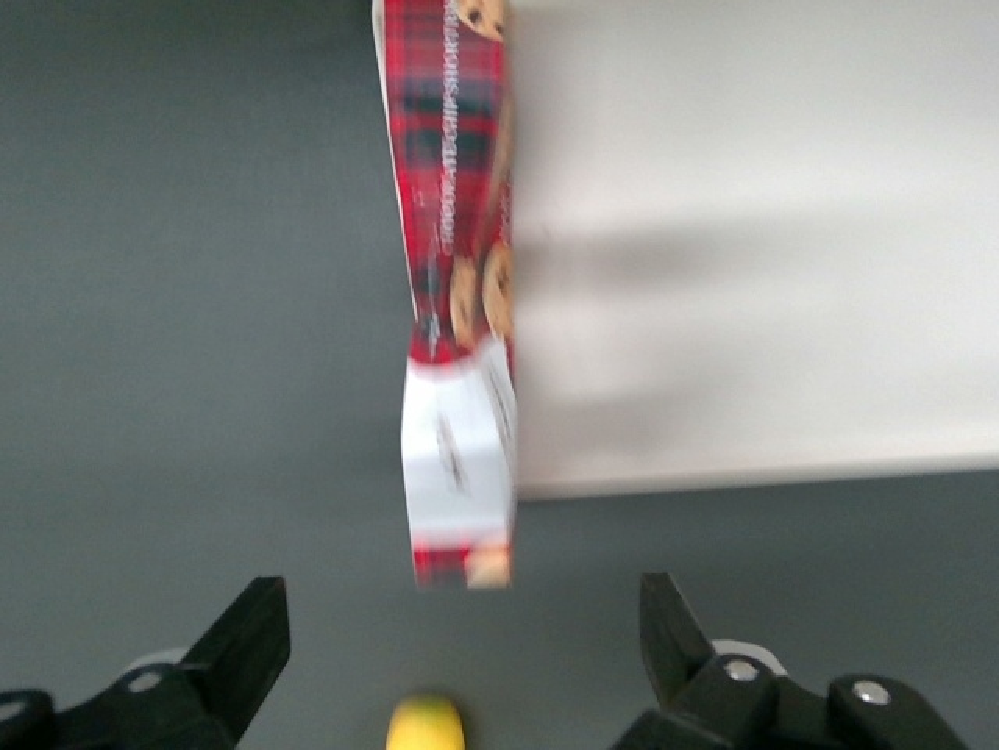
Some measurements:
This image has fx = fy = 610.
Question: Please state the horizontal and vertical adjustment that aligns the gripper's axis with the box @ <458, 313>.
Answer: Left 0.3 cm / up 6.8 cm.

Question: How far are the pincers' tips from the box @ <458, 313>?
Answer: ~9.0 cm.

